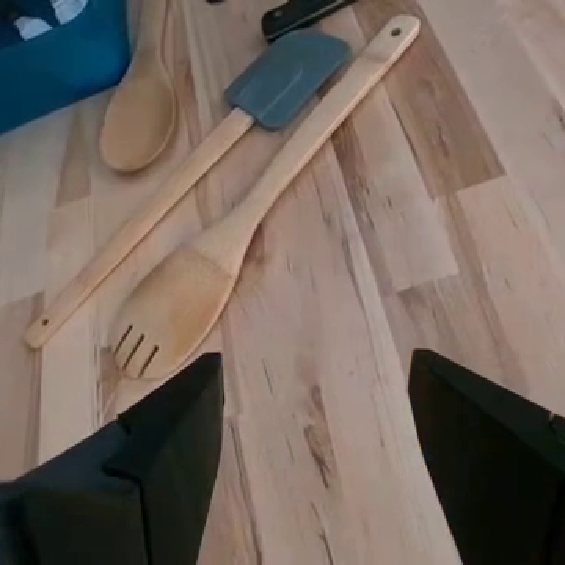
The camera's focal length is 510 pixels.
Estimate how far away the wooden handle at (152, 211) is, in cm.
34.8
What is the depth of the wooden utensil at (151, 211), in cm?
35.8
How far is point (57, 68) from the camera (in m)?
0.401
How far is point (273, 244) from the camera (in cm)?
31.6
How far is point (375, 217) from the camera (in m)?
0.302
